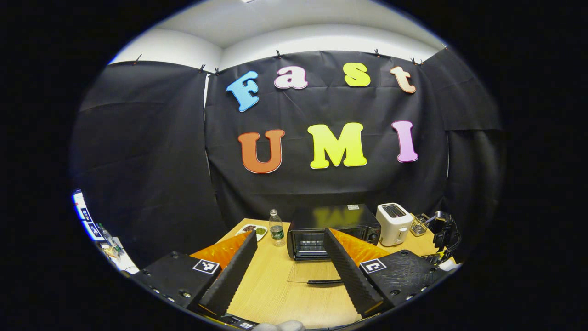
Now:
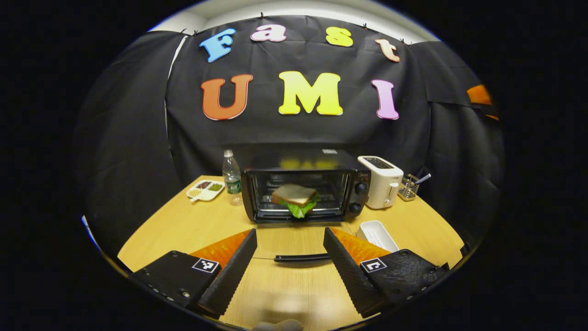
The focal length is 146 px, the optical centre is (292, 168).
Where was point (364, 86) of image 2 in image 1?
[385, 131]
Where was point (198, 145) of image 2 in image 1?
[241, 192]
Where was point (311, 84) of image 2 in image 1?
[337, 137]
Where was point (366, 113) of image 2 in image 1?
[387, 160]
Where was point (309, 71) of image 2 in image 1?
[334, 122]
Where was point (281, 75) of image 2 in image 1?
[309, 129]
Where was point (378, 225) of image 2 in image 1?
hidden
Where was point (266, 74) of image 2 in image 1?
[295, 127]
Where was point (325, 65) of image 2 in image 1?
[348, 114]
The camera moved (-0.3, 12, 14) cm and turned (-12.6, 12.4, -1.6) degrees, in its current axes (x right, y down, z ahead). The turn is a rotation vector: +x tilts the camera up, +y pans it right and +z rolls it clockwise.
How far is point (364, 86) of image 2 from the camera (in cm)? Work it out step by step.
Same point in image 1: (385, 131)
Lens distortion: too large to triangulate
Depth ≈ 63.7 cm
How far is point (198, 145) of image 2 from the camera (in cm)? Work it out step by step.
Same point in image 1: (241, 192)
Lens distortion: too large to triangulate
Depth ≈ 67.8 cm
